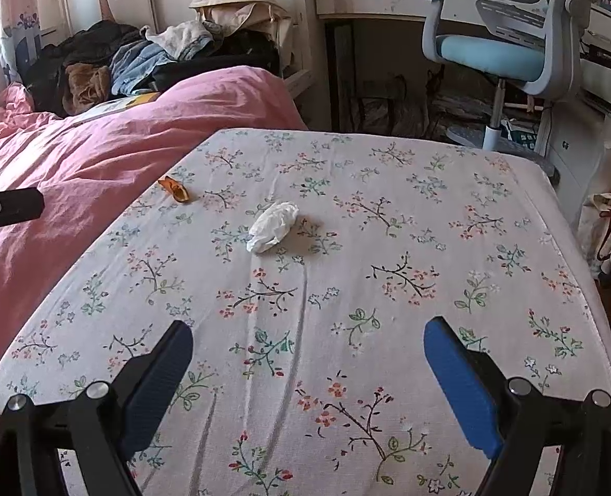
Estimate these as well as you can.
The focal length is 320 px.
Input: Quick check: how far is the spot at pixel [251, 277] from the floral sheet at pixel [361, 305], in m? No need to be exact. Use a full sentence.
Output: The 3D distance between the spot at pixel [251, 277] and the floral sheet at pixel [361, 305] comes to 0.09 m.
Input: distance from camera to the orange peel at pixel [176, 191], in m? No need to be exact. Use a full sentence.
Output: From the lens, the orange peel at pixel [176, 191] is about 0.34 m away.
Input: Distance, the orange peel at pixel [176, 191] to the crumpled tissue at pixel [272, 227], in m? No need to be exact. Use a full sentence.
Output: The straight-line distance between the orange peel at pixel [176, 191] and the crumpled tissue at pixel [272, 227] is 0.15 m.
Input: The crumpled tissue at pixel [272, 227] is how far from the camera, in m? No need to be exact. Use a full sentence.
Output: The distance from the camera to the crumpled tissue at pixel [272, 227] is 0.27 m.
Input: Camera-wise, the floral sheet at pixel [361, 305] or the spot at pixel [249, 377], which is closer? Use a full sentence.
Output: When the floral sheet at pixel [361, 305] and the spot at pixel [249, 377] are compared by distance to the camera, the closer is the spot at pixel [249, 377].
